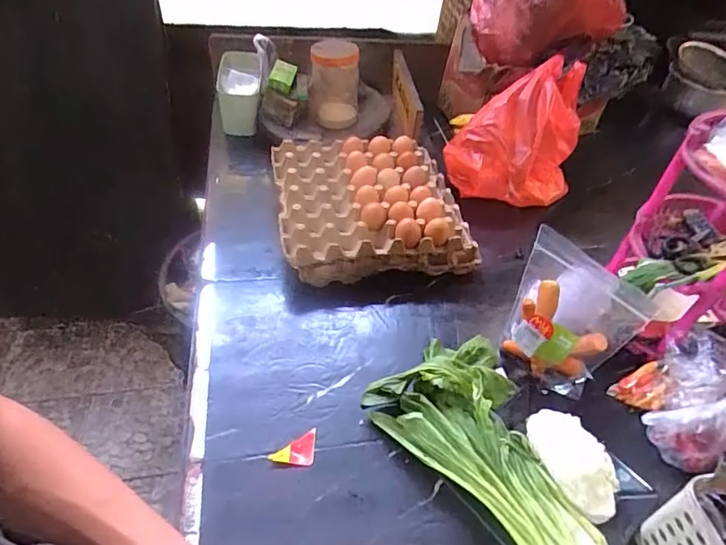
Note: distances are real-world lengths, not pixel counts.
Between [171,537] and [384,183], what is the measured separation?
63.2 centimetres

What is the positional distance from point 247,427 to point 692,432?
1.823ft

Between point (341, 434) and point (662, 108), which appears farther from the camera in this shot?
point (662, 108)

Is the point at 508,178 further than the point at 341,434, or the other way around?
the point at 508,178

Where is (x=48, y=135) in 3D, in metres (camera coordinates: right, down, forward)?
(-1.059, -0.462, 1.624)

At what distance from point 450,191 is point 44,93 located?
147.5cm

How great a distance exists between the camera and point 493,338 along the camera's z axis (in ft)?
2.436

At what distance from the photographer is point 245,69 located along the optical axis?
1.066 meters

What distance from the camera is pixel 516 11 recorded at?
0.939 meters

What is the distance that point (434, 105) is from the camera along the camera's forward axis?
108.4cm

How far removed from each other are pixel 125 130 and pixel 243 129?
2.803 feet

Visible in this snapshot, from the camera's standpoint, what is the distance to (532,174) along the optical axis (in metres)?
0.899

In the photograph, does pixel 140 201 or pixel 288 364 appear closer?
pixel 288 364

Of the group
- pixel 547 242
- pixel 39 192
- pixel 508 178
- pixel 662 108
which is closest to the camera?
pixel 547 242

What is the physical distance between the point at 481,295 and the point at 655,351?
26.1cm

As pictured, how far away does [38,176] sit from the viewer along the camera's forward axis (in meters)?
1.601

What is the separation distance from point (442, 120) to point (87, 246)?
50.67 inches

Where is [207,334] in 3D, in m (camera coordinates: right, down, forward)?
(-0.228, 0.091, 0.709)

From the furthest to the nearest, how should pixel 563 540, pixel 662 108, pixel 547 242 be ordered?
pixel 662 108 > pixel 547 242 > pixel 563 540

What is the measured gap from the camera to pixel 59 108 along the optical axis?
1.619m

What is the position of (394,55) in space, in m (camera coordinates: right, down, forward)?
(0.073, -0.501, 1.114)

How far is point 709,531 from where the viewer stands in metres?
0.453

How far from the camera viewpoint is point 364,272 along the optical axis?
792 mm
